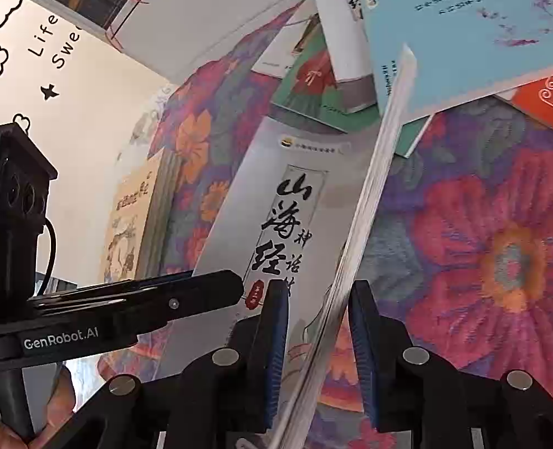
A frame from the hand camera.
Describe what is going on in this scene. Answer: A black gripper is holding a thin book with a pale cover and Chinese writing between its jaws. Several other books lie on a colourful floral surface around it. Part of a person's hand can be seen at the lower left.
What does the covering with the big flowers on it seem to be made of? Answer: Woven or printed fabric
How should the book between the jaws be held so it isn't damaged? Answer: Grip it gently, without bending its pages
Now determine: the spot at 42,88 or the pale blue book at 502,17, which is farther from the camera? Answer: spot at 42,88
